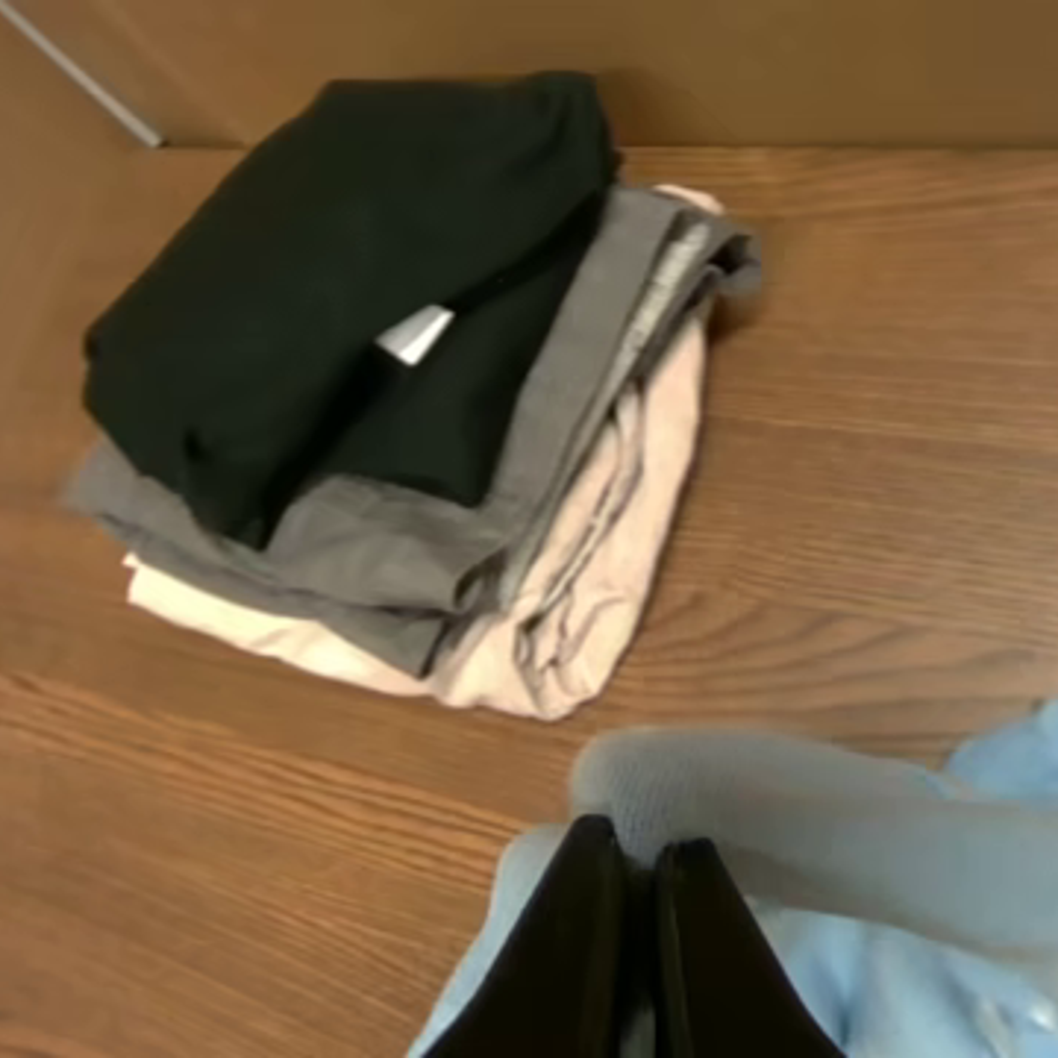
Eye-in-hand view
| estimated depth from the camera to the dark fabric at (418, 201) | 38.9 centimeters. |
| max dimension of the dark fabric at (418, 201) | 24.7 centimeters. |
